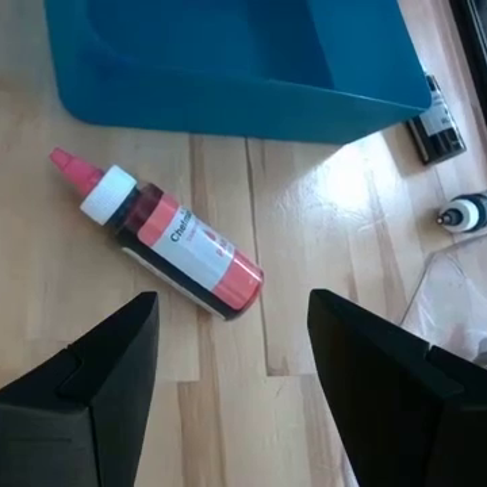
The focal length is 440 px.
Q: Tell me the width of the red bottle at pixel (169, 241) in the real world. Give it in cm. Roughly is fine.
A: 3
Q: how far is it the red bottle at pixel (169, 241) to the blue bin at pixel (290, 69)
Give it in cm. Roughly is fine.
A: 21
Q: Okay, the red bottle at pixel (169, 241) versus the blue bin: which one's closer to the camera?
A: red bottle
